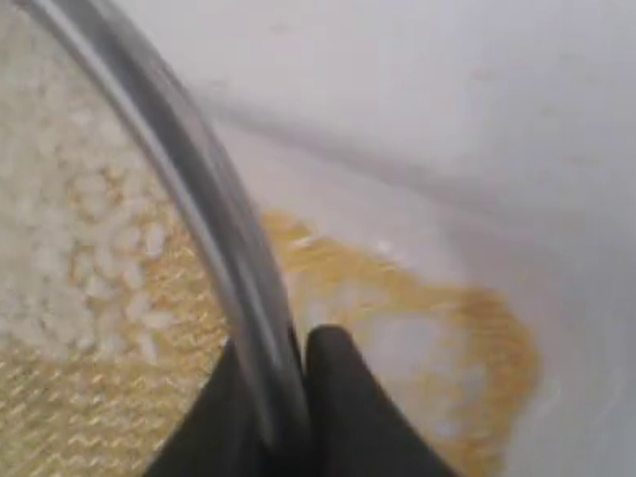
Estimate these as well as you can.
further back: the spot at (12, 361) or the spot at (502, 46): The spot at (502, 46).
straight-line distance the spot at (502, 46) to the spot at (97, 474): 12.0 centimeters.
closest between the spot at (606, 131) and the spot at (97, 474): The spot at (97, 474).
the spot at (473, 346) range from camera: 18.1 centimeters.
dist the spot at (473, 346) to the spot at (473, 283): 1.4 centimeters.
